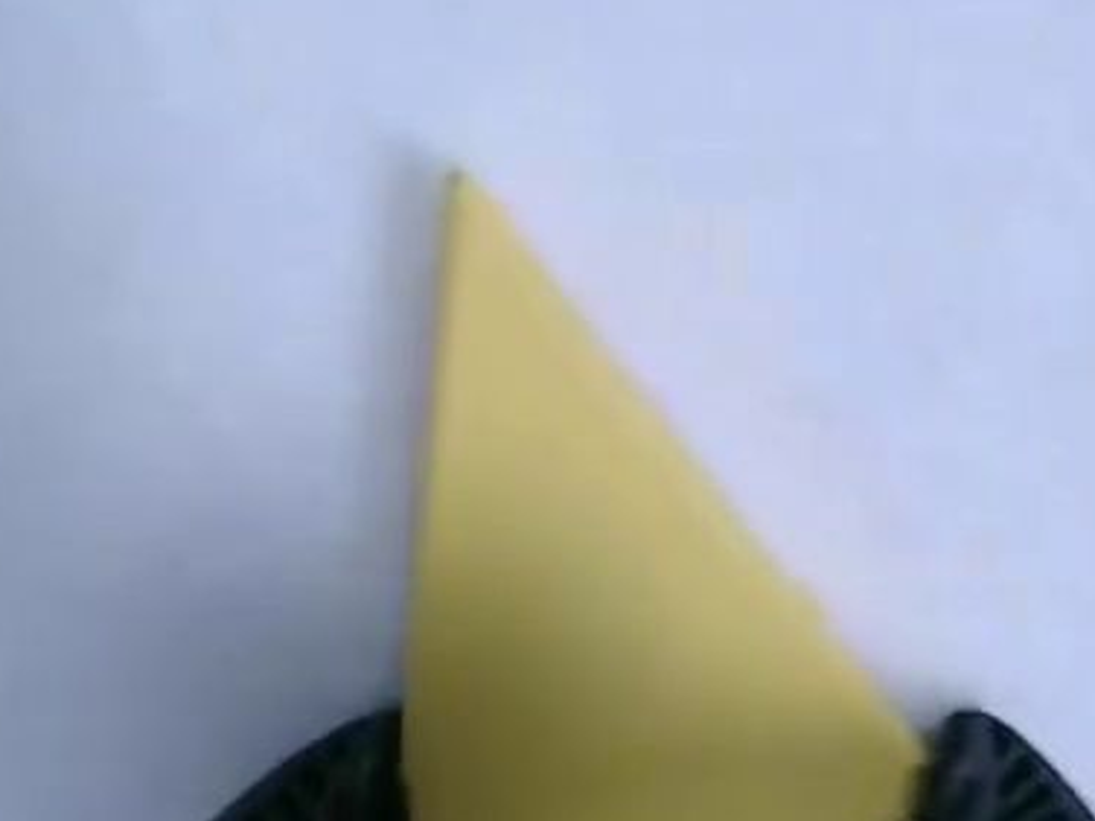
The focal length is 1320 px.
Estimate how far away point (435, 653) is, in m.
0.127
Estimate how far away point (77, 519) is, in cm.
12.5
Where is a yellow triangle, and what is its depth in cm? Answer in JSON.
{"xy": [650, 752], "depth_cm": 13.2}
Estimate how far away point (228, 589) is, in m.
0.129
